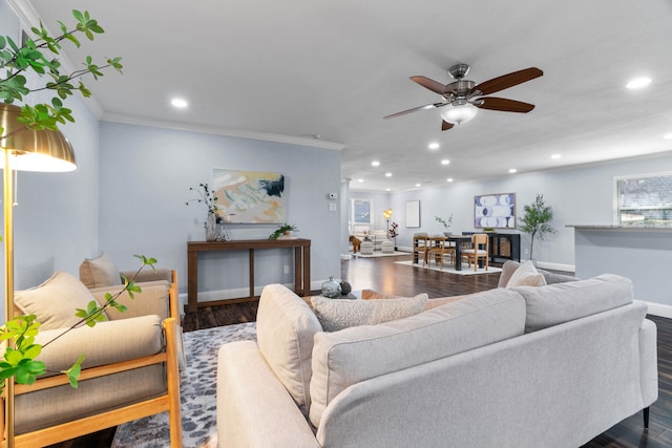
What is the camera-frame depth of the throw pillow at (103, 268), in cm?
225.0
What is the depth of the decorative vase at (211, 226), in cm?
405.5
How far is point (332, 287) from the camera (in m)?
2.57
